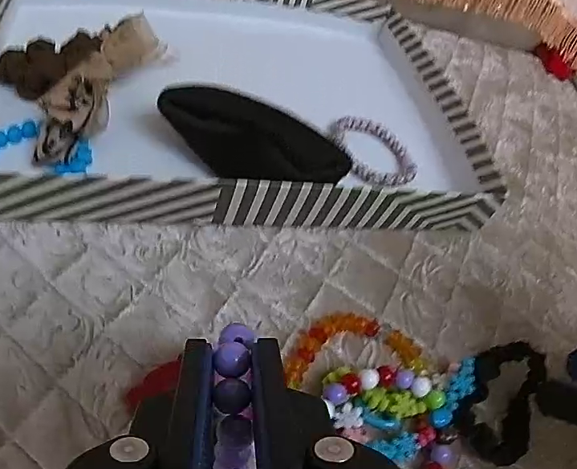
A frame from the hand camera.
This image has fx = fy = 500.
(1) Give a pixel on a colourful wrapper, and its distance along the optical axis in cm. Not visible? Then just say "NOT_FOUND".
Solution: NOT_FOUND
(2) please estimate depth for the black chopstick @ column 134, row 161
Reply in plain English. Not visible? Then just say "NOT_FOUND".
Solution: NOT_FOUND
